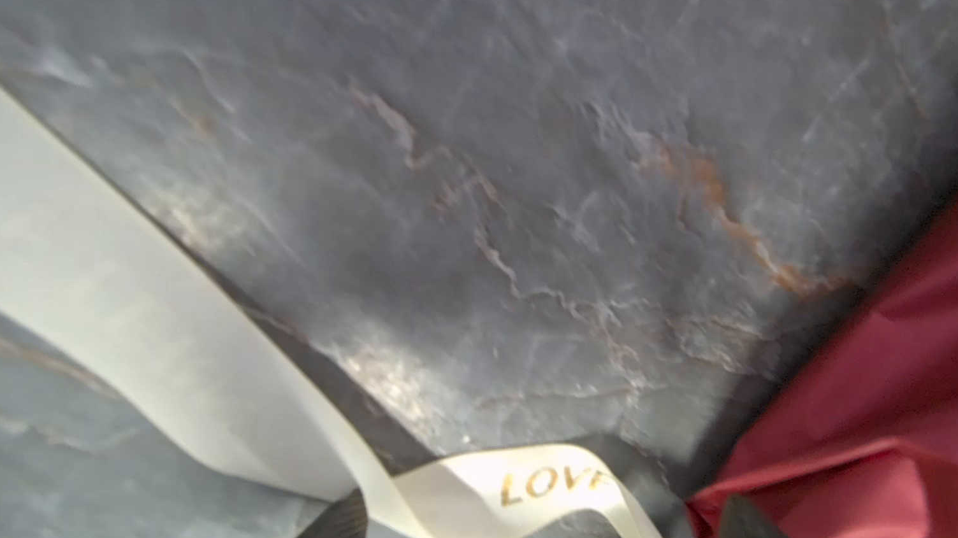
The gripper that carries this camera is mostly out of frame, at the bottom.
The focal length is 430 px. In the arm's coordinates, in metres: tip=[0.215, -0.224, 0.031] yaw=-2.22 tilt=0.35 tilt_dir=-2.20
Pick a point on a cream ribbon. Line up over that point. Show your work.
Cream ribbon: pixel (23, 226)
Going straight down, the gripper lands at: (499, 456)
Gap right in the image ≈ -0.070 m
Gap up in the image ≈ 0.066 m
Image right, in the arm's axes = (cos(yaw), sin(yaw)) = (cos(-2.22), sin(-2.22)) = (-0.605, -0.797)
Image up, in the arm's axes = (-sin(yaw), cos(yaw)) = (0.797, -0.605)
Move = gap right × image right + gap up × image up = -0.070 × (-0.605, -0.797) + 0.066 × (0.797, -0.605) = (0.095, 0.016) m
New position = tip + move = (0.215, -0.224) + (0.095, 0.016) = (0.310, -0.208) m
Length of the move = √(0.095² + 0.016²) = 0.096 m
Lined up before moving (within 0.02 m)? 0.096 ≥ 0.02, so no
